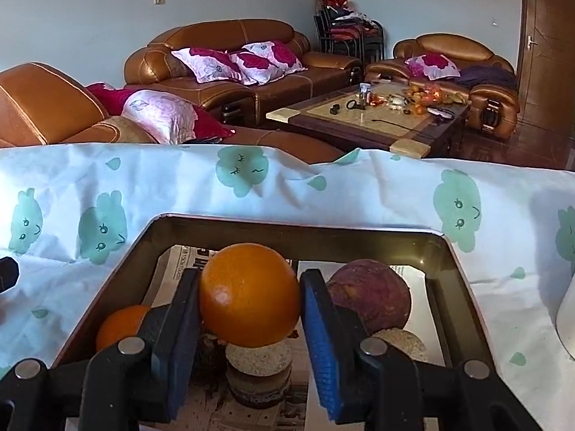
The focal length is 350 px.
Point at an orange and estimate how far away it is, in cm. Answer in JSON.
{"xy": [249, 288], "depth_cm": 10.5}
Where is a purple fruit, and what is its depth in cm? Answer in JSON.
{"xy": [363, 285], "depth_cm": 17.0}
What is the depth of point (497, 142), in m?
2.647
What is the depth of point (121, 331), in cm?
15.8
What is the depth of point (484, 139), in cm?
267.8
